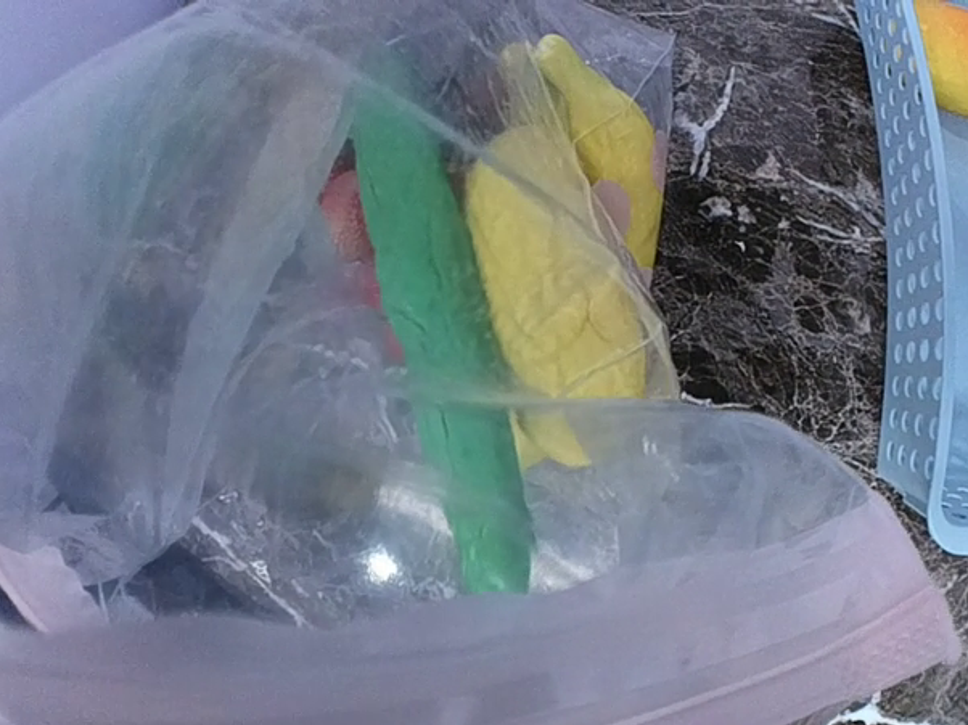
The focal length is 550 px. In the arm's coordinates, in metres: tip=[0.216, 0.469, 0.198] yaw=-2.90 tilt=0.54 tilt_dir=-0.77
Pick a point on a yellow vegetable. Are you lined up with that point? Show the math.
Yellow vegetable: pixel (610, 127)
Spot straight below the gripper: (607, 491)
Error right in the image ≈ 0.012 m
Error up in the image ≈ 0.146 m
Image right, in the arm's axes = (cos(yaw), sin(yaw)) = (cos(-2.90), sin(-2.90)) = (-0.971, -0.239)
Image up, in the arm's axes = (-sin(yaw), cos(yaw)) = (0.239, -0.971)
Move = error right · image right + error up · image up = 0.012 · (-0.971, -0.239) + 0.146 · (0.239, -0.971) = (0.023, -0.145) m
Target = tip + move = (0.216, 0.469) + (0.023, -0.145) = (0.239, 0.324) m
Length of the move = √(0.023² + (-0.145)²) = 0.147 m
Lined up (within 0.02 m)? 0.147 ≥ 0.02, so no
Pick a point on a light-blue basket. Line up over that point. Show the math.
Light-blue basket: pixel (952, 169)
Spot straight below the gripper: (607, 491)
Error right in the image ≈ 0.194 m
Error up in the image ≈ 0.164 m
Image right, in the arm's axes = (cos(yaw), sin(yaw)) = (cos(-2.90), sin(-2.90)) = (-0.971, -0.239)
Image up, in the arm's axes = (-sin(yaw), cos(yaw)) = (0.239, -0.971)
Move = error right · image right + error up · image up = 0.194 · (-0.971, -0.239) + 0.164 · (0.239, -0.971) = (-0.149, -0.206) m
Target = tip + move = (0.216, 0.469) + (-0.149, -0.206) = (0.067, 0.263) m
Length of the move = √((-0.149)² + (-0.206)²) = 0.254 m
Lined up before moving (within 0.02 m)? 0.254 ≥ 0.02, so no
